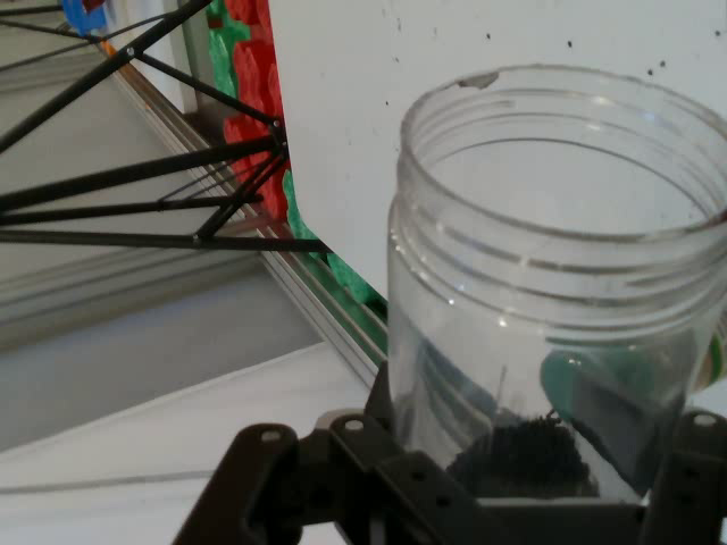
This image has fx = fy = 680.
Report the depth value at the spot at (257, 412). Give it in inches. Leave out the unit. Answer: 33
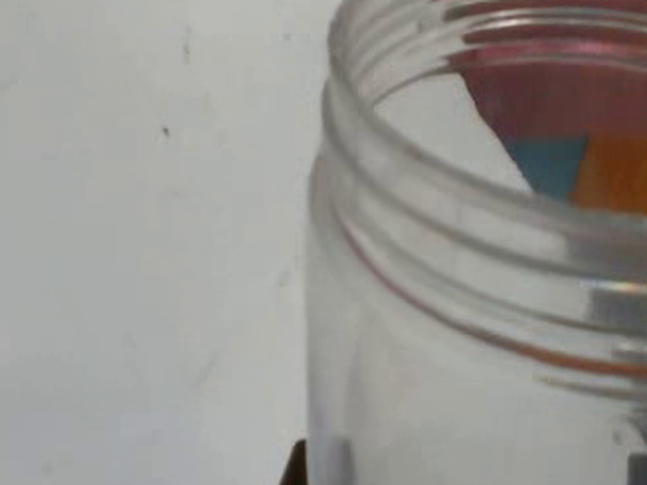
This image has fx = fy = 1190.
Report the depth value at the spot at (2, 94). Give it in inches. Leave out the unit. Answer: 19
